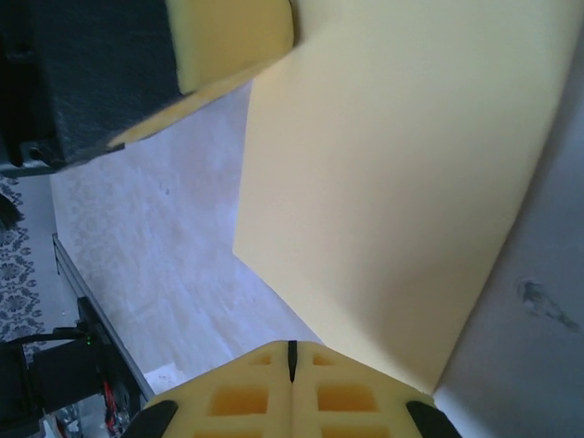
The range from the camera to the paper at <393, 182> is 9.2 centimetres.
The range from the camera to the surface at <87, 209> is 37.2 centimetres.
The range from the camera to the surface at <499, 369> is 7.8 centimetres.
The range from the camera to the surface at <313, 81> is 10.7 centimetres.
The range from the camera to the surface at <347, 169> is 10.3 centimetres.
The range from the camera to the surface at <356, 30> is 9.3 centimetres.
From the surface at <347, 169> to the surface at <87, 209> it is 35.2 centimetres.
